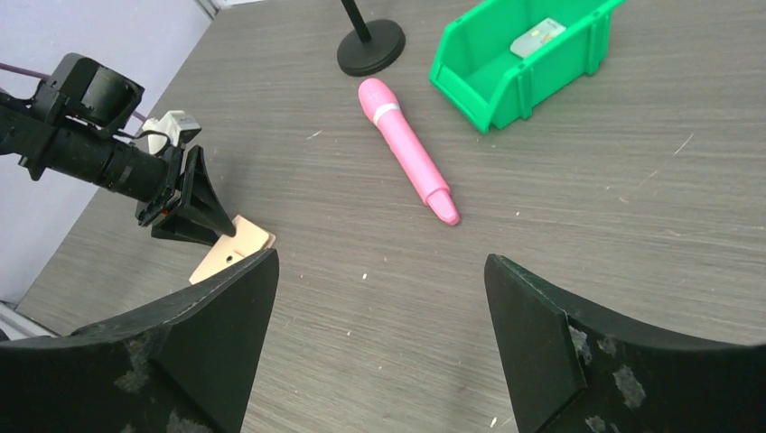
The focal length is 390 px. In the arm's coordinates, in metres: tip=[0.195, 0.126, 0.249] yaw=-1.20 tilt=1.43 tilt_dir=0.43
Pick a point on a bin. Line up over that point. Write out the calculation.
Bin: at (480, 58)
Where the gripper would land: (481, 367)
Gap right in the picture ≈ 0.046 m
Gap up in the picture ≈ 0.360 m
Picture right, in the arm's axes = (cos(yaw), sin(yaw)) = (cos(-1.20), sin(-1.20)) = (0.362, -0.932)
Picture up, in the arm's axes = (-sin(yaw), cos(yaw)) = (0.932, 0.362)
Move = gap right × picture right + gap up × picture up = 0.046 × (0.362, -0.932) + 0.360 × (0.932, 0.362) = (0.352, 0.087) m
Goal = tip + move = (0.195, 0.126) + (0.352, 0.087) = (0.547, 0.213) m
Length of the move = √(0.352² + 0.087²) = 0.363 m
Lined up to begin with (within 0.02 m)? 0.363 ≥ 0.02, so no
